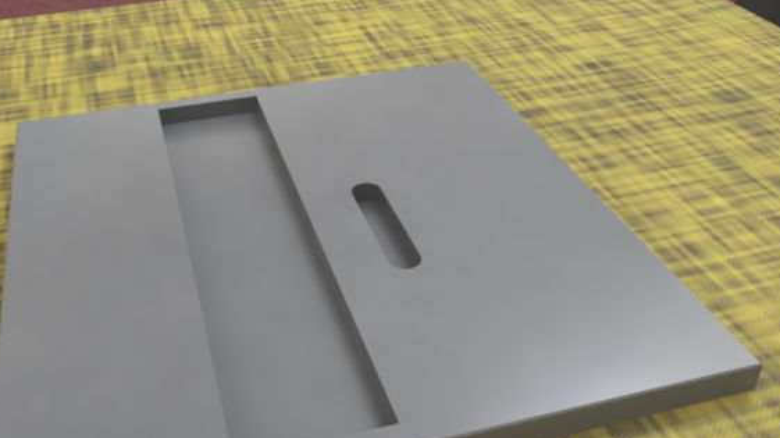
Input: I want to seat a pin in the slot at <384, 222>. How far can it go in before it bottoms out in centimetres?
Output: Approximately 0.6 cm.
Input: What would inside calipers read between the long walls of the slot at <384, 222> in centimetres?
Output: Approximately 0.9 cm.
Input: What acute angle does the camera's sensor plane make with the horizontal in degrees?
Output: Approximately 57°.
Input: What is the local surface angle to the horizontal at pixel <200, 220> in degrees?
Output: Approximately 0°.
